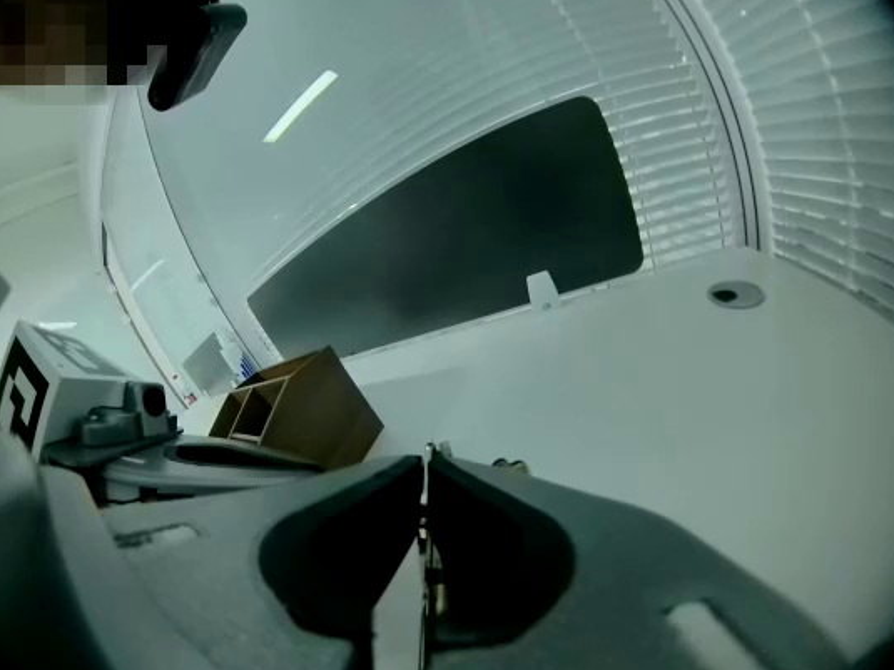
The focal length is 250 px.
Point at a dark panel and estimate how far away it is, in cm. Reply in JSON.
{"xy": [460, 228], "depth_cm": 36.0}
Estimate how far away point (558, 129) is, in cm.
26.0
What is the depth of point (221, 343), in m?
0.742
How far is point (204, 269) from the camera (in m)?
0.606
